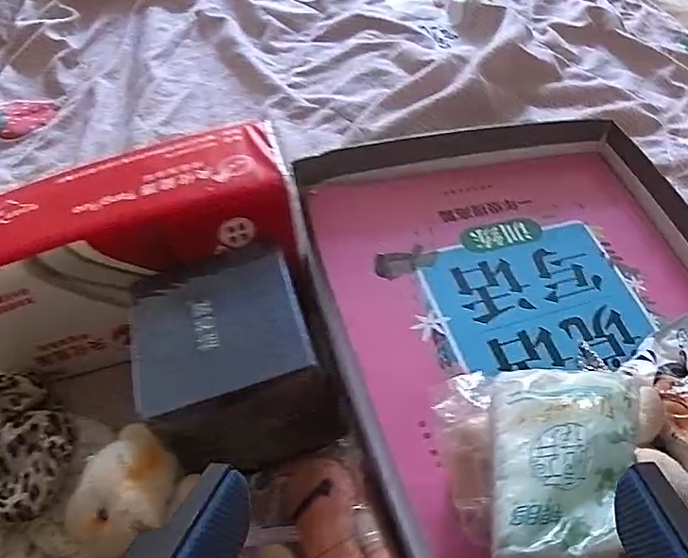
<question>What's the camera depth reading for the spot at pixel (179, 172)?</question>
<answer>26.7 cm</answer>
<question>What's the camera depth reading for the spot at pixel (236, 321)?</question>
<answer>23.5 cm</answer>
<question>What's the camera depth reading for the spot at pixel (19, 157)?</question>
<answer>41.9 cm</answer>
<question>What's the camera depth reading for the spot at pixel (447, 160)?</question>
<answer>35.9 cm</answer>
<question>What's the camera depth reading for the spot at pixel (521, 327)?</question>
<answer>28.9 cm</answer>
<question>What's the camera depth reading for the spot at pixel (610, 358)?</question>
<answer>27.5 cm</answer>
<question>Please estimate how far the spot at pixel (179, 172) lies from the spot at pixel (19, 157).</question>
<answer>24.9 cm</answer>
